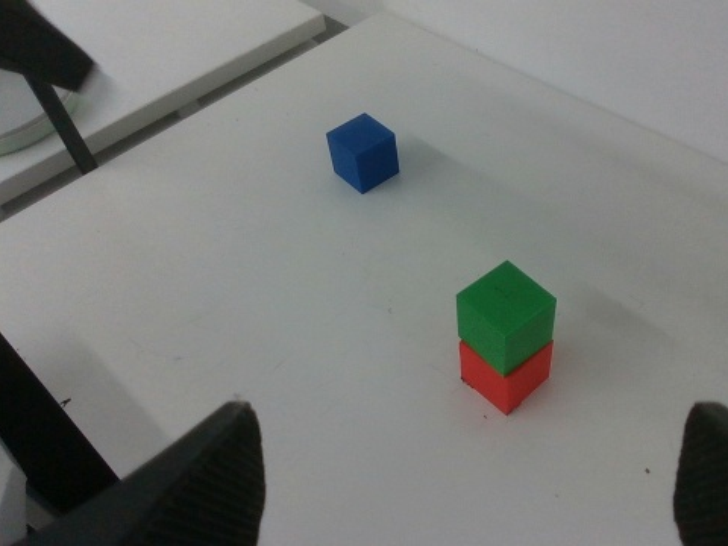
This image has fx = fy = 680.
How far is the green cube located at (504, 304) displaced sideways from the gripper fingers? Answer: Roughly 4.1 centimeters to the right.
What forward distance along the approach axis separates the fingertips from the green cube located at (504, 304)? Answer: 33.3 centimeters ahead.
